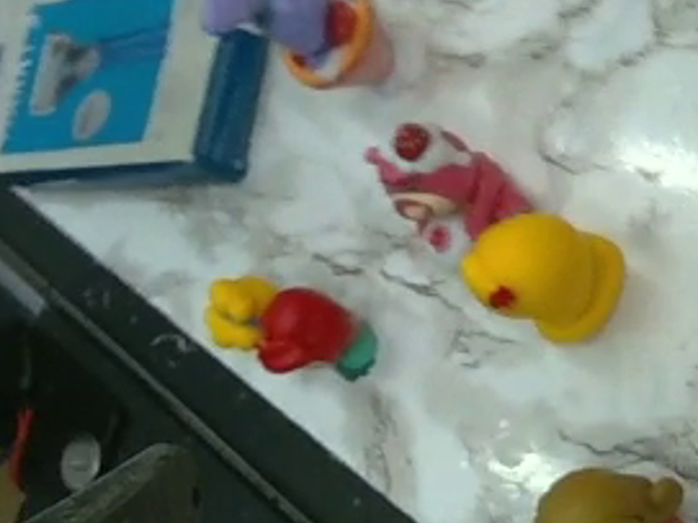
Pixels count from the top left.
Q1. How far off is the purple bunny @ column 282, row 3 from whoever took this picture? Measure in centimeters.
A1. About 37.7cm from the camera.

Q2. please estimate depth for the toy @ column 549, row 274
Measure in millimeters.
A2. I'd estimate 323mm.

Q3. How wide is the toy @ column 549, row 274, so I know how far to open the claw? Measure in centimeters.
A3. 3.3cm or so.

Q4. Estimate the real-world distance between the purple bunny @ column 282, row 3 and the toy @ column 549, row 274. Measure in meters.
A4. They're about 0.152m apart.

